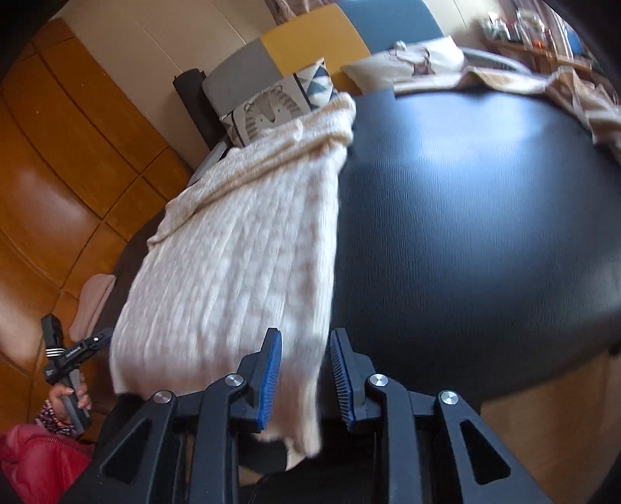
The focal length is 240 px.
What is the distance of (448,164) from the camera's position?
184 mm

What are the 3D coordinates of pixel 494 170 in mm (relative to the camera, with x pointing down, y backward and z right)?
(-92, -153, 172)

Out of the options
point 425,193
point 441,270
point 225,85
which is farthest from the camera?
point 225,85

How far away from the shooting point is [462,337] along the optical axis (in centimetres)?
10.8

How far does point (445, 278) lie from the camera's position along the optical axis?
131mm

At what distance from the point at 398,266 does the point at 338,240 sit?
57mm

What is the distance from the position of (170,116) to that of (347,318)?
160.5 cm

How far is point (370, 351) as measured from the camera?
0.425ft

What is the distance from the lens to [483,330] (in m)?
0.103

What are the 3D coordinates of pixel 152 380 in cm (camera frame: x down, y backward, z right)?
(11.8, -19.9, -16.5)

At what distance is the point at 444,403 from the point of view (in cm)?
6.1

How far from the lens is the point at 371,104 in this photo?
364 mm

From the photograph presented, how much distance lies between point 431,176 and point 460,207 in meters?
0.049

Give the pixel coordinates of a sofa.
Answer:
(310, 42)

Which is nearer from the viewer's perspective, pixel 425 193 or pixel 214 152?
pixel 425 193

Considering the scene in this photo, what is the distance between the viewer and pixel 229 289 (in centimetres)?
20.0

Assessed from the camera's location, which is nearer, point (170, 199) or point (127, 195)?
point (127, 195)

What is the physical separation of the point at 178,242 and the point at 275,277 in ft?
0.855
